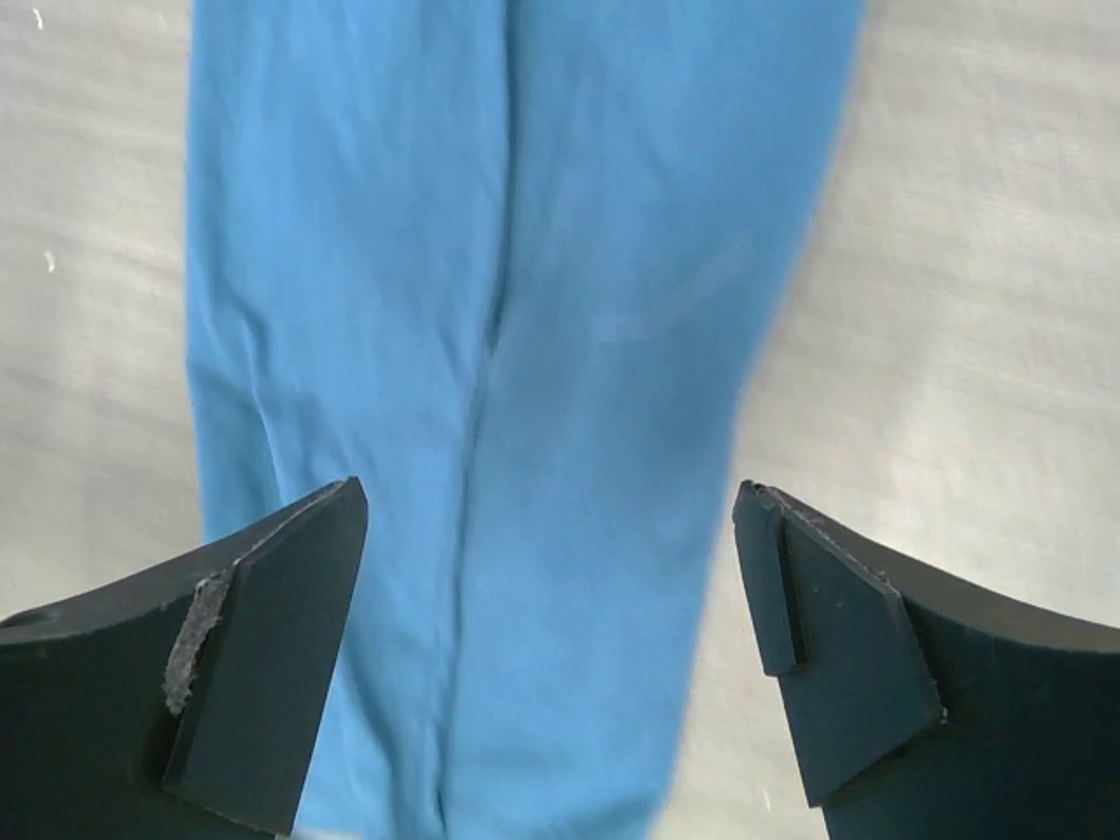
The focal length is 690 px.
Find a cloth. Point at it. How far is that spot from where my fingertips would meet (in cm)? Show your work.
Where the fingertips would meet: pixel (549, 502), depth: about 14.9 cm
Cloth: pixel (496, 231), depth: about 24.9 cm
Forward = object depth - fingertip depth = 24.9 - 14.9 = 10.0 cm
Right of the fingertips: about -2.1 cm
Down from the fingertips: about -8.6 cm
Distance = sqrt(forward^2 + right^2 + down^2) = sqrt(10.0^2 + (-2.1)^2 + (-8.6)^2) = 13.4 cm
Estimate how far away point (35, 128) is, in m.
0.294
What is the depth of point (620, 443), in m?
0.255
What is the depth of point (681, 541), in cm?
25.5
